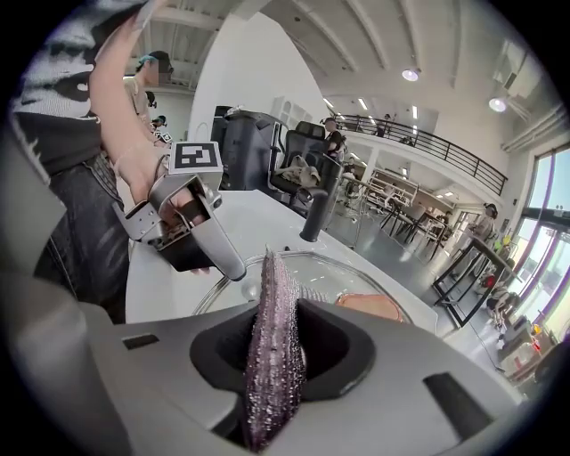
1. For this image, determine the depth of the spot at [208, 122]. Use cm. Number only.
106.5
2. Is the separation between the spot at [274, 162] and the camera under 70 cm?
no
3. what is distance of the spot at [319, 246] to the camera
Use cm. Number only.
30.0
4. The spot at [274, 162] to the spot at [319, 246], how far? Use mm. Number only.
1277
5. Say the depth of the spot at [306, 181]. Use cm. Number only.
123.8
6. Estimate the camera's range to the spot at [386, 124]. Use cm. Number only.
347.3
